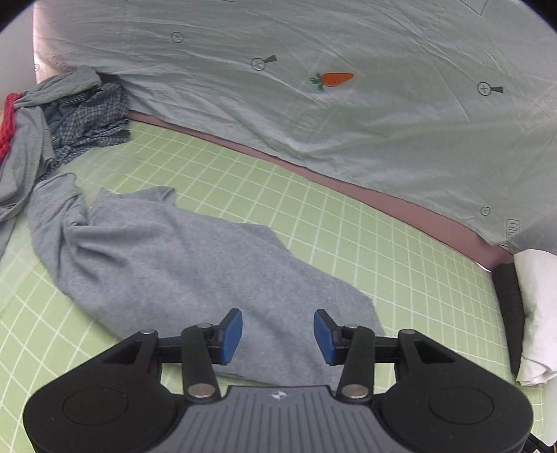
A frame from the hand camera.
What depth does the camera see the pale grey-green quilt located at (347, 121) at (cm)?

42.8cm

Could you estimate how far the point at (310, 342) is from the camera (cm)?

26.9cm

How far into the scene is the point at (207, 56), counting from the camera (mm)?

397mm

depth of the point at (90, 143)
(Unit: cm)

42.3cm

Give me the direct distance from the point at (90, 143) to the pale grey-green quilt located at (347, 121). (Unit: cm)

54.1cm

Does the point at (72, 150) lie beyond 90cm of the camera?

nope

